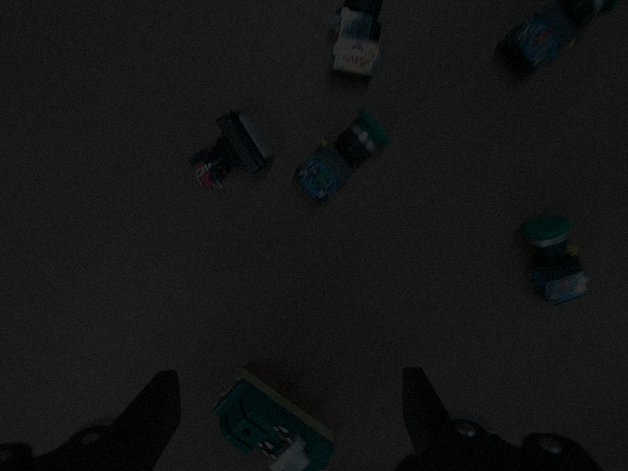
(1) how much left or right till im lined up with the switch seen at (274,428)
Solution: 0.026 m left
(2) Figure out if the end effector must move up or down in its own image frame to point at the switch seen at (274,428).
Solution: down
